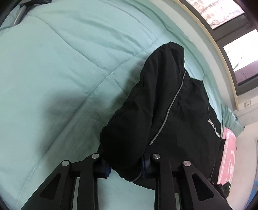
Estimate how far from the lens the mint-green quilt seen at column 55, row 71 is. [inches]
Around 4.0in
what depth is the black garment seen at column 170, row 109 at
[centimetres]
Around 17.4cm
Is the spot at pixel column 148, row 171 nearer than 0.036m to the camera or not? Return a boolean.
False
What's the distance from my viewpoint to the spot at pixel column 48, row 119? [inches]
Around 3.5in
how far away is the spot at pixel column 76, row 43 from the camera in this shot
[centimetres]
Around 12.8cm
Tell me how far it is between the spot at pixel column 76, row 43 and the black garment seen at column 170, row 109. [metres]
Around 0.202m
